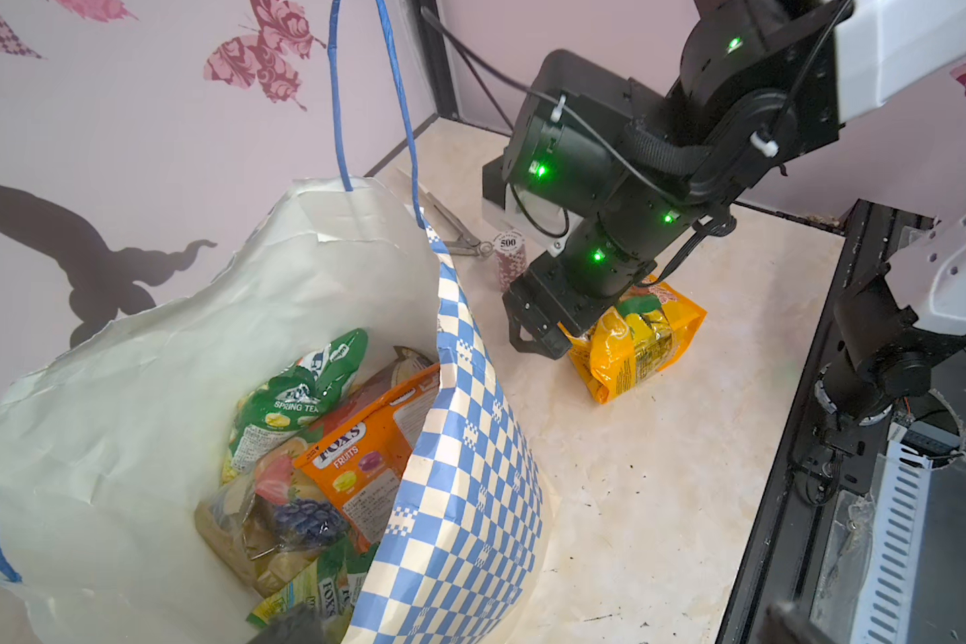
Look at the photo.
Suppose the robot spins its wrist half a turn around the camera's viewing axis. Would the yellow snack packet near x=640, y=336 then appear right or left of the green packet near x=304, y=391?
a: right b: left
b
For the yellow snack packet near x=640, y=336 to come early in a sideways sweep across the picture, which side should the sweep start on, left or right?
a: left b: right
b
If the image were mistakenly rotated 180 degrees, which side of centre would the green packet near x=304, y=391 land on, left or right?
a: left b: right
b
